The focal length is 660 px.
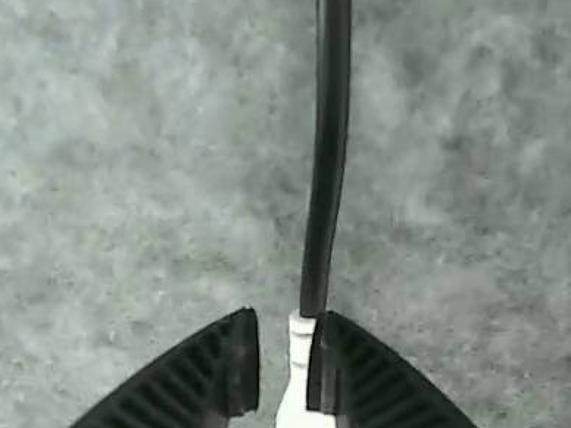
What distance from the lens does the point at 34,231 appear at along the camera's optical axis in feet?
0.47

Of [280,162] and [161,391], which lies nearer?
[161,391]

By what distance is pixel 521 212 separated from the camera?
134 mm

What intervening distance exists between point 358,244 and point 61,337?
0.227 feet

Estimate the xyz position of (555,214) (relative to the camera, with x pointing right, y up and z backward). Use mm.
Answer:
(55, 0, -134)

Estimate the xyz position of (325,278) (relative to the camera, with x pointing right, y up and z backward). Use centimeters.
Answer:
(0.8, -1.4, -13.8)

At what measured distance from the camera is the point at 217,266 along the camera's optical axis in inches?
5.59

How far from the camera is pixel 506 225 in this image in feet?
0.44

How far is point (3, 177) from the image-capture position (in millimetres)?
139

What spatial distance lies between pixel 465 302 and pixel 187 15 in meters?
0.08

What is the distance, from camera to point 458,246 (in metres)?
0.14

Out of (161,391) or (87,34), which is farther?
(87,34)

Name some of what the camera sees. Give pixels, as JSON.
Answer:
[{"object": "black cord", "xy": [330, 94]}]

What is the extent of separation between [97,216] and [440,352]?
7.9 centimetres

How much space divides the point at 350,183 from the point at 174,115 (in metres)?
0.04

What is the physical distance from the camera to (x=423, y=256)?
0.14m

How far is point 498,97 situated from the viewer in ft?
0.42
